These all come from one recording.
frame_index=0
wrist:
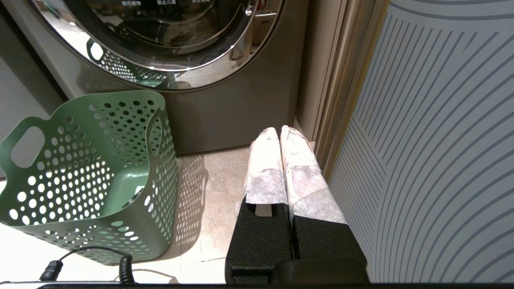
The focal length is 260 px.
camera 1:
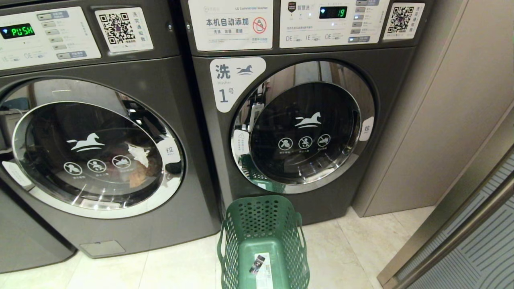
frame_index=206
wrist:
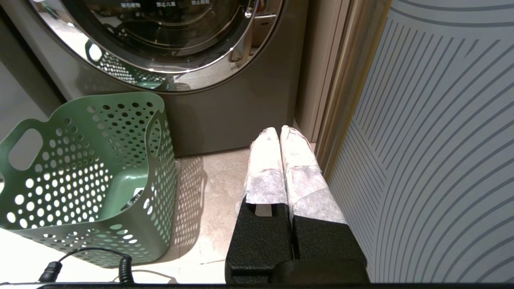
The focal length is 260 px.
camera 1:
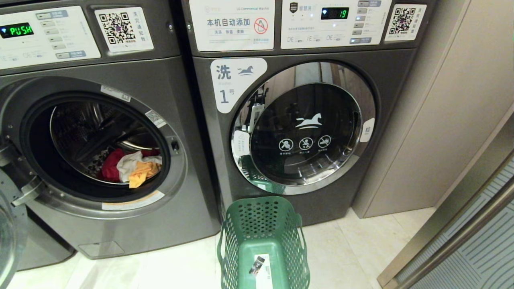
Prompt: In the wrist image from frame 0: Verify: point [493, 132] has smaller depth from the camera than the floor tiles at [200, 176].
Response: Yes.

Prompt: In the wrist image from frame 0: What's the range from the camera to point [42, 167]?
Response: 58.8 centimeters.

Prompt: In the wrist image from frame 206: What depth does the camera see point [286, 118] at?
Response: 89.1 centimeters.

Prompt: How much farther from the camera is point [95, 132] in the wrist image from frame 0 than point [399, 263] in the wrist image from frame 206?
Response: 37.9 centimeters.

